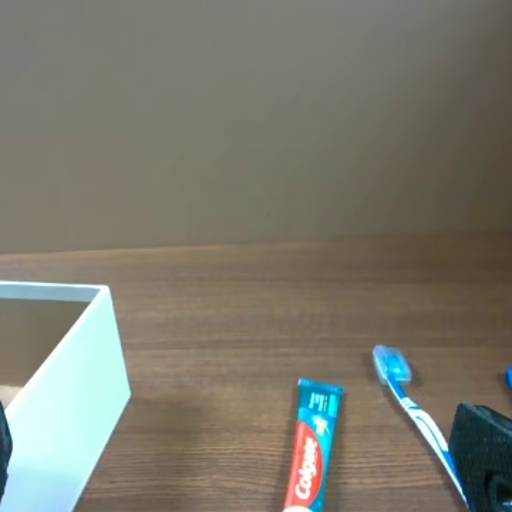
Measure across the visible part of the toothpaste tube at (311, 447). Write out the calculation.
Physical size ≈ 2.4 cm
Edges: (294, 445), (331, 450)
Apparent size = √((331 − 294)² + (450 − 445)²) = 37 px
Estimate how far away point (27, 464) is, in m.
0.231
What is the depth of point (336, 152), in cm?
58.1
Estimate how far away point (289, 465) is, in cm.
30.5
